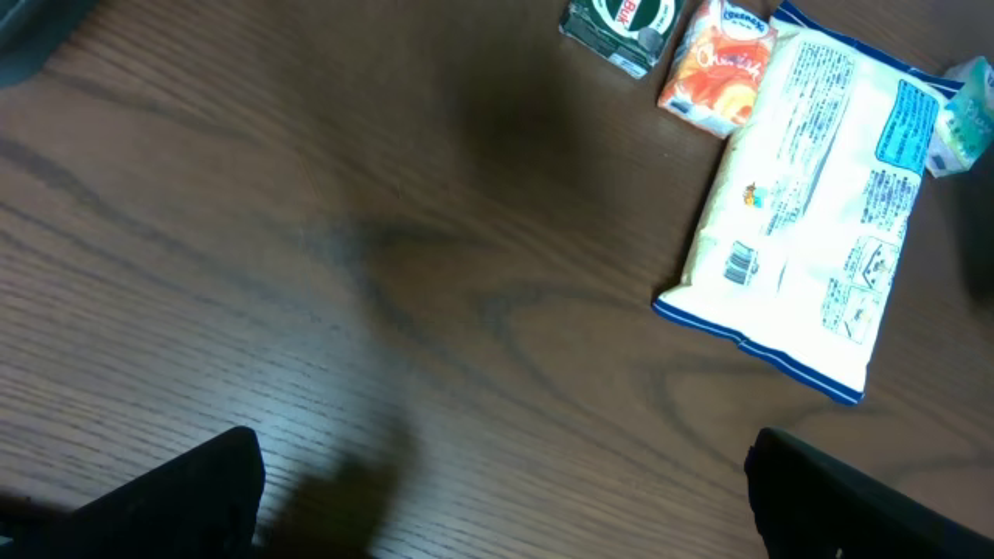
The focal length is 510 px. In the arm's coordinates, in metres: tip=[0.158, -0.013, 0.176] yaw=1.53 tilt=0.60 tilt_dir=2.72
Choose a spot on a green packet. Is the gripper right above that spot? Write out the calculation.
Green packet: at (623, 28)
Spot straight below the gripper: (412, 372)
Error right in the image ≈ 0.112 m
Error up in the image ≈ 0.198 m
Image right, in the arm's axes = (cos(yaw), sin(yaw)) = (cos(1.53), sin(1.53)) = (0.041, 0.999)
Image up, in the arm's axes = (-sin(yaw), cos(yaw)) = (-0.999, 0.041)
Move = error right * image right + error up * image up = 0.112 * (0.041, 0.999) + 0.198 * (-0.999, 0.041) = (-0.193, 0.120) m
Goal = tip + move = (0.158, -0.013) + (-0.193, 0.120) = (-0.035, 0.107) m
Distance to move = sqrt((-0.193)^2 + 0.120^2) = 0.227 m
Lined up (within 0.02 m)? 0.227 >= 0.02, so no
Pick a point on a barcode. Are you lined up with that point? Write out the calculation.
Barcode: at (740, 266)
Spot straight below the gripper: (412, 372)
Error right in the image ≈ 0.186 m
Error up in the image ≈ 0.063 m
Image right, in the arm's axes = (cos(yaw), sin(yaw)) = (cos(1.53), sin(1.53)) = (0.041, 0.999)
Image up, in the arm's axes = (-sin(yaw), cos(yaw)) = (-0.999, 0.041)
Move = error right * image right + error up * image up = 0.186 * (0.041, 0.999) + 0.063 * (-0.999, 0.041) = (-0.055, 0.188) m
Goal = tip + move = (0.158, -0.013) + (-0.055, 0.188) = (0.103, 0.175) m
Distance to move = sqrt((-0.055)^2 + 0.188^2) = 0.196 m
Lined up (within 0.02 m)? 0.196 >= 0.02, so no
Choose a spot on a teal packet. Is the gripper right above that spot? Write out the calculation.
Teal packet: at (965, 126)
Spot straight below the gripper: (412, 372)
Error right in the image ≈ 0.368 m
Error up in the image ≈ 0.166 m
Image right, in the arm's axes = (cos(yaw), sin(yaw)) = (cos(1.53), sin(1.53)) = (0.041, 0.999)
Image up, in the arm's axes = (-sin(yaw), cos(yaw)) = (-0.999, 0.041)
Move = error right * image right + error up * image up = 0.368 * (0.041, 0.999) + 0.166 * (-0.999, 0.041) = (-0.151, 0.374) m
Goal = tip + move = (0.158, -0.013) + (-0.151, 0.374) = (0.007, 0.361) m
Distance to move = sqrt((-0.151)^2 + 0.374^2) = 0.403 m
Lined up (within 0.02 m)? 0.403 >= 0.02, so no
